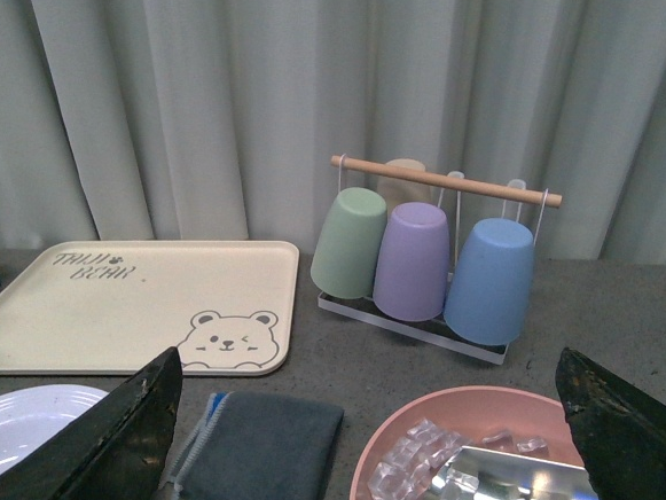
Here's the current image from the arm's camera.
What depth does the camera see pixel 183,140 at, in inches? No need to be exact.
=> 23 inches
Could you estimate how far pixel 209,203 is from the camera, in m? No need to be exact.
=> 0.65 meters
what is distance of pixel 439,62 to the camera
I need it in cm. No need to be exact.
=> 55 centimeters
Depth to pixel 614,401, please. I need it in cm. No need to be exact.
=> 8 centimeters
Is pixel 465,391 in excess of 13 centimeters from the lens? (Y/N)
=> Y
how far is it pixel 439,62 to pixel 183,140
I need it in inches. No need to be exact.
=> 13 inches
